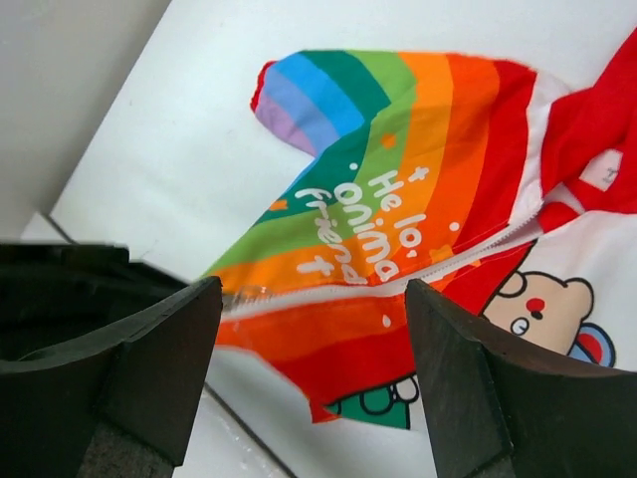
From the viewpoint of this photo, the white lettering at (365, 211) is 37.2 centimeters away.
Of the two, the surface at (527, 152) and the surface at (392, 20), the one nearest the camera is the surface at (527, 152).
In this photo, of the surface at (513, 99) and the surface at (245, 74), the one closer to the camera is the surface at (513, 99).
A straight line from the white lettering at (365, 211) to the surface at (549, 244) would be 15.7 centimeters long.
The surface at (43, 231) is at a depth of 66.1 centimeters.
